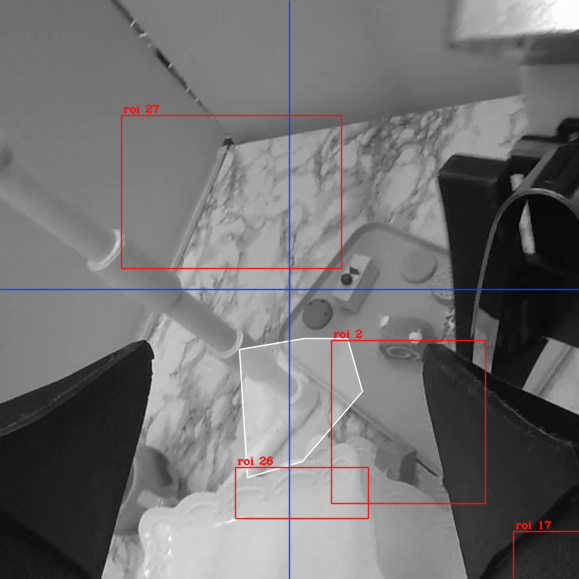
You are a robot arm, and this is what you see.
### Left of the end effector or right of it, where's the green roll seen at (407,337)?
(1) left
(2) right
2

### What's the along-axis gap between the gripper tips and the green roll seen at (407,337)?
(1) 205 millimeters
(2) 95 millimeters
1

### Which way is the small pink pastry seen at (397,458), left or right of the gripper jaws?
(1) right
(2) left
1

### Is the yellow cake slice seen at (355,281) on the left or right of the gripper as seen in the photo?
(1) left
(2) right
2

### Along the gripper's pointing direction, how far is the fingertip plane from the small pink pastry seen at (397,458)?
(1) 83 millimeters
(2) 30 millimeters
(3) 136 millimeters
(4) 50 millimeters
1

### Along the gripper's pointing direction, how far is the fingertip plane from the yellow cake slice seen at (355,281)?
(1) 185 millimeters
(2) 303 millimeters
2

